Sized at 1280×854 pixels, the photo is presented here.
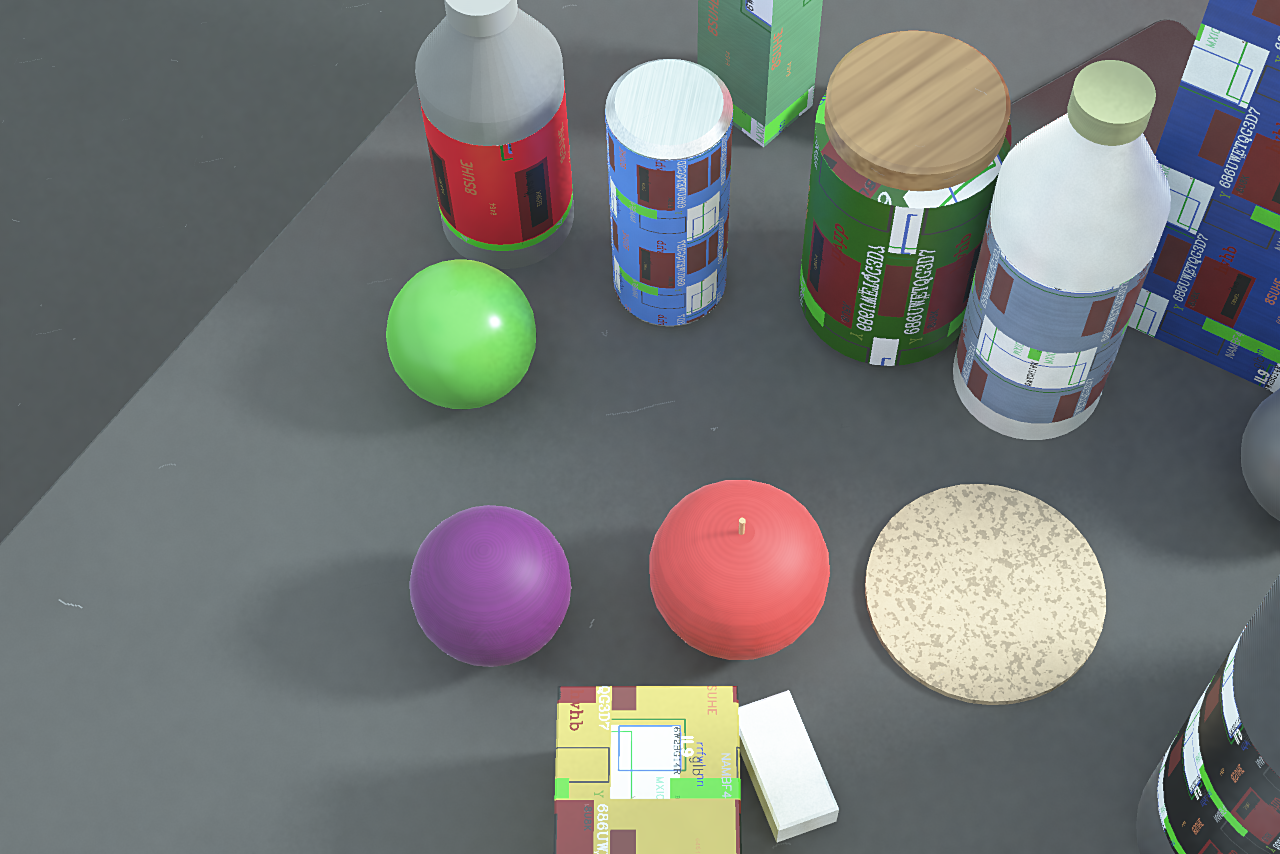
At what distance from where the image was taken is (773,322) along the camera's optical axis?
0.897m

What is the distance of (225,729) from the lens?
0.802m

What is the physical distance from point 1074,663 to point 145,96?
1215 millimetres

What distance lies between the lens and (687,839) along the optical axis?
70.3 cm

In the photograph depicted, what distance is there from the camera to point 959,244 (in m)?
0.804

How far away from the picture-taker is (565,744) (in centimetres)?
72.2

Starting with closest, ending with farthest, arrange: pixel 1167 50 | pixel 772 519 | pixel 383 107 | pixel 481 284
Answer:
pixel 772 519 → pixel 481 284 → pixel 1167 50 → pixel 383 107

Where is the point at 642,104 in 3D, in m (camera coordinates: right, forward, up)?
(0.001, 0.792, 0.133)

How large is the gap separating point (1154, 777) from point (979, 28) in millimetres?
412

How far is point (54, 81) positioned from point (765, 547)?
1.223m

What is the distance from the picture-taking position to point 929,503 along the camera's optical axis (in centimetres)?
84.4

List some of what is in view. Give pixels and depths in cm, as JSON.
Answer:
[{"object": "bottle", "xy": [1063, 259], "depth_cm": 74.4}, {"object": "can", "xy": [669, 189], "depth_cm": 80.1}]

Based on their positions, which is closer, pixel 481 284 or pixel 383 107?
pixel 481 284

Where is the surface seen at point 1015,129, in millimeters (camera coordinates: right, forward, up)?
(184, 941, 146)

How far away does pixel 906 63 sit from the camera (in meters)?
0.784

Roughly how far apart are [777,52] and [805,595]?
27.0 centimetres

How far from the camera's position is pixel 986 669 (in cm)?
80.5
